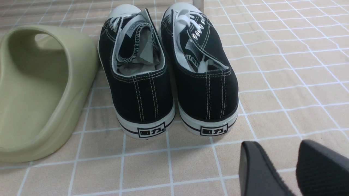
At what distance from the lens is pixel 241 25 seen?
483 mm

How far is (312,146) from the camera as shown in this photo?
0.341 feet

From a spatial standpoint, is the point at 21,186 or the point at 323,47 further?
the point at 323,47

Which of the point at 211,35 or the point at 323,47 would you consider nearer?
the point at 211,35

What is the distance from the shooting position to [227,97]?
254mm

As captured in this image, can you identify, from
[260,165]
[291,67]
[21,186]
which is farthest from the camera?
[291,67]

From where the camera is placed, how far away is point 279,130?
28.4 cm

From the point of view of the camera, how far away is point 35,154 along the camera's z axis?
0.885 ft

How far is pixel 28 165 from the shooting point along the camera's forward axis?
27.7cm

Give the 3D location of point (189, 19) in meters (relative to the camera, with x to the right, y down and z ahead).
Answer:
(0.012, -0.101, 0.301)

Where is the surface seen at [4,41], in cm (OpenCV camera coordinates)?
(-23.1, -8.1, 32.8)

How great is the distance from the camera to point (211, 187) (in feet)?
0.78

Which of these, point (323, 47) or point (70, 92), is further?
point (323, 47)

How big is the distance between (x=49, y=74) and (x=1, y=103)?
0.08 m

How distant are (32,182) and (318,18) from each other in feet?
1.76

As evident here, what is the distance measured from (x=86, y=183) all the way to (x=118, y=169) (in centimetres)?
3.5

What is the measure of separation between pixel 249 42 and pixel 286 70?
9.7cm

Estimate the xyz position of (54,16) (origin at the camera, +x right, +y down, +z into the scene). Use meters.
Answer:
(-0.283, -0.196, 0.564)

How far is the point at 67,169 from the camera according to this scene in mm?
269

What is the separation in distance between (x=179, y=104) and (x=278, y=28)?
0.29 m

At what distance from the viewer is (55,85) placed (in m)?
0.36

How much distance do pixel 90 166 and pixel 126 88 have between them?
97mm

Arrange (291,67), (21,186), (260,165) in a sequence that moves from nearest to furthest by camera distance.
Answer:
(260,165), (21,186), (291,67)
